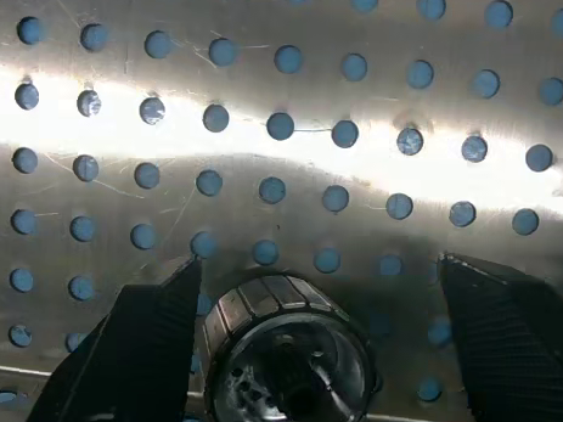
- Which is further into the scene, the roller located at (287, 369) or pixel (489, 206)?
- pixel (489, 206)
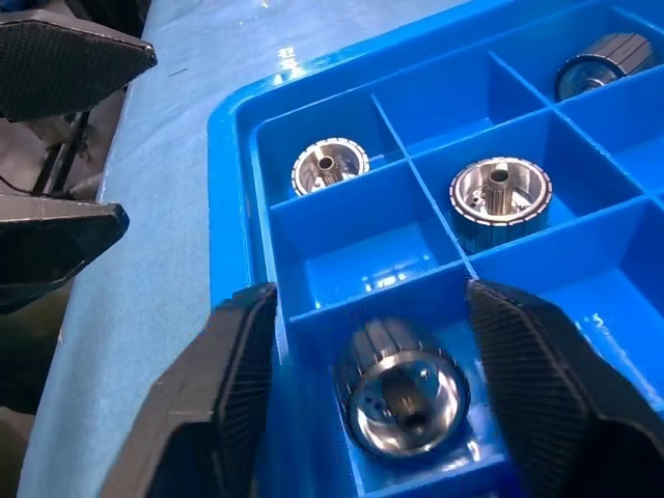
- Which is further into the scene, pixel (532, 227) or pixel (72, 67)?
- pixel (532, 227)
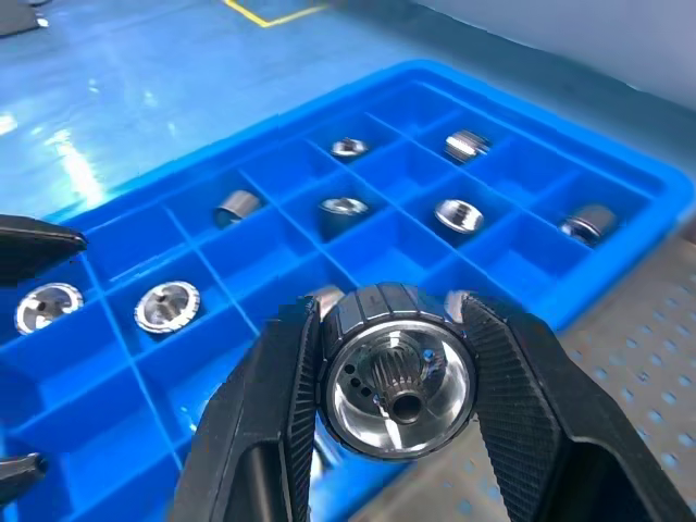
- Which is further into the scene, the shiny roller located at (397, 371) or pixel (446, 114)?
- pixel (446, 114)
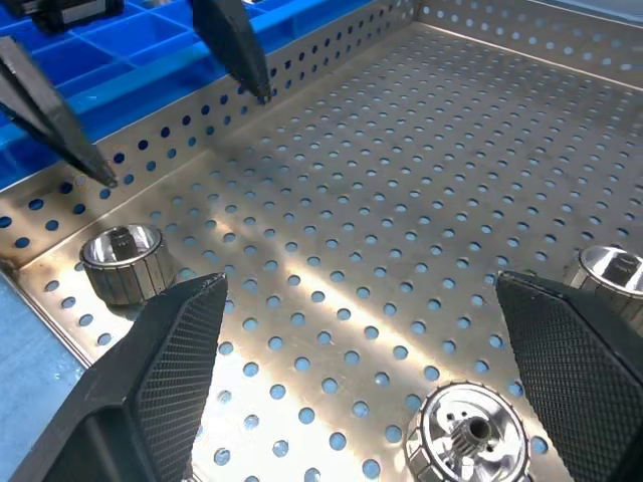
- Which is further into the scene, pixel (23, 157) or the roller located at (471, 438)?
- pixel (23, 157)
